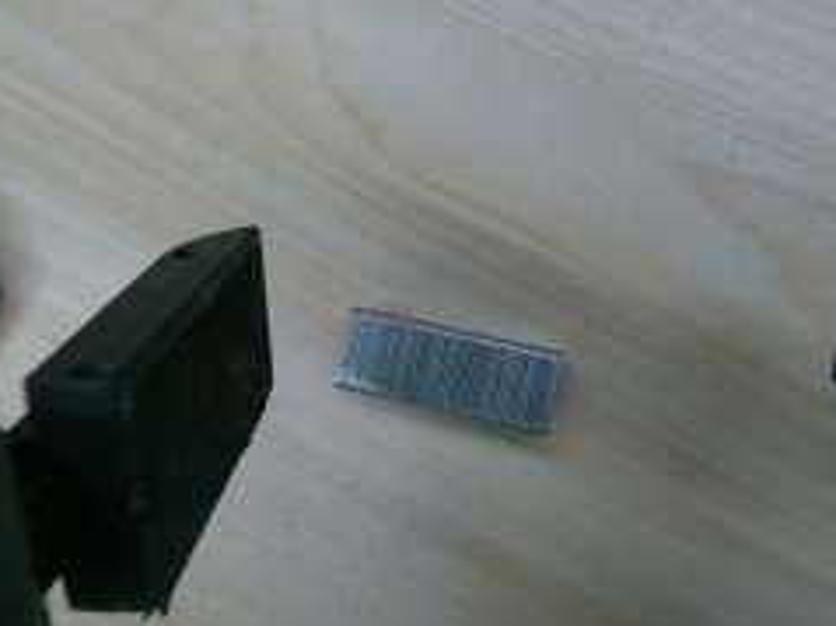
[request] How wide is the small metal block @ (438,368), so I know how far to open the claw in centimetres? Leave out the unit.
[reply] 1.2
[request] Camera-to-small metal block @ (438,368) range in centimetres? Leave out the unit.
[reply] 11.7
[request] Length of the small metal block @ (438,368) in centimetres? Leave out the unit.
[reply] 3.4
